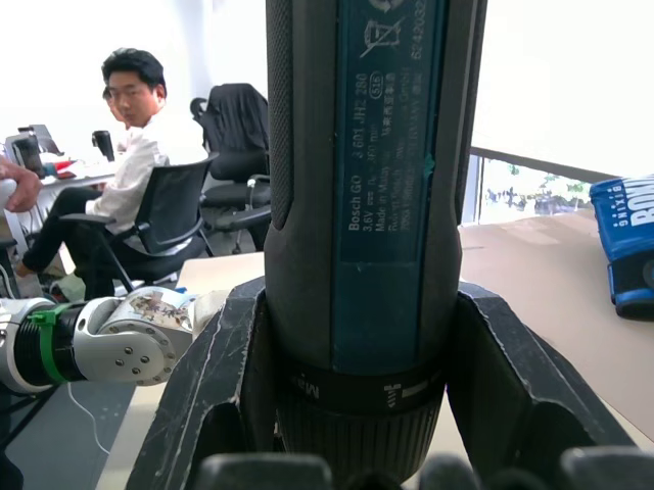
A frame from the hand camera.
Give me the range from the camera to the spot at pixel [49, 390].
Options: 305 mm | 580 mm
305 mm
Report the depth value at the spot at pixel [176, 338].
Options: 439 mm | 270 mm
270 mm
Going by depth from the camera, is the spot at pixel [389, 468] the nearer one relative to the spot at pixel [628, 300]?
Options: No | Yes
Yes
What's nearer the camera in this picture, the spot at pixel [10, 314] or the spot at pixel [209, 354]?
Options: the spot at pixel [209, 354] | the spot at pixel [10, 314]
the spot at pixel [209, 354]
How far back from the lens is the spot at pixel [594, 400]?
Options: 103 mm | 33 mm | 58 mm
58 mm
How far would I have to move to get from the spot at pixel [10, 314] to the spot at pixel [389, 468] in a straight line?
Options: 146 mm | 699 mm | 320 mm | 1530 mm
320 mm
